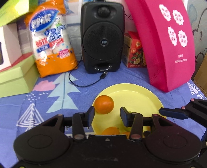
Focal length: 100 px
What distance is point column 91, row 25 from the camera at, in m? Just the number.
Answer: 0.217
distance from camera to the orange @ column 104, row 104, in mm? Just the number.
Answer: 200
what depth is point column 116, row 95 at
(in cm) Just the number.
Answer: 25.7
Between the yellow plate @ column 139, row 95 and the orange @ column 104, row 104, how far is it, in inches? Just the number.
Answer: 4.6
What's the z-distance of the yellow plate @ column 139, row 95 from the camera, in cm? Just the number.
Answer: 26.3
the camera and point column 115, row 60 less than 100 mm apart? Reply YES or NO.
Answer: NO.
